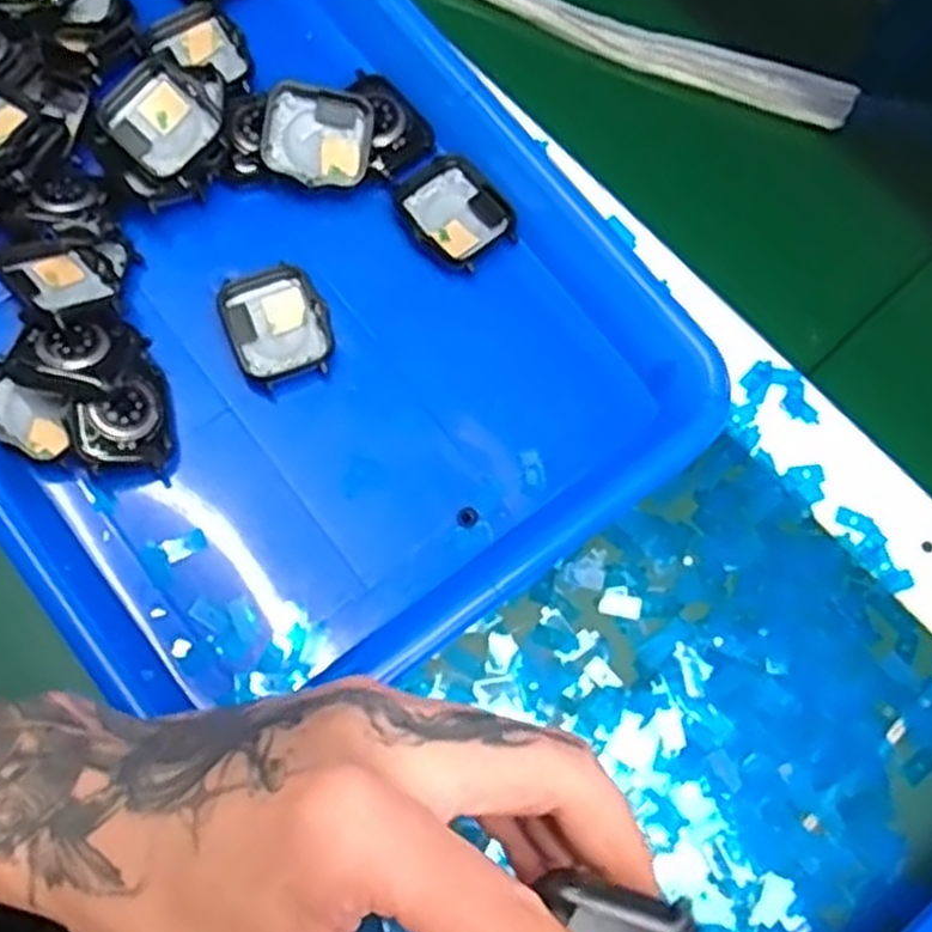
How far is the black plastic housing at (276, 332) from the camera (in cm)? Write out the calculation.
Edges: (260, 272), (294, 376)
Actual size ≈ 4.2 cm
Size in the image = √((294 - 260)² + (376 - 272)²) = 109 px
Focal length ≈ 950 px
Depth = focal length × actual size / size in the image = 950 × 4.2 / 109 = 36.6 cm
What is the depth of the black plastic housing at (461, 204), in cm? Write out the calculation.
Edges: (421, 168), (485, 253)
Actual size ≈ 4.3 cm
Size in the image = √((485 - 421)² + (253 - 168)²) = 106 px
Depth = focal length × actual size / size in the image = 950 × 4.3 / 106 = 38.5 cm
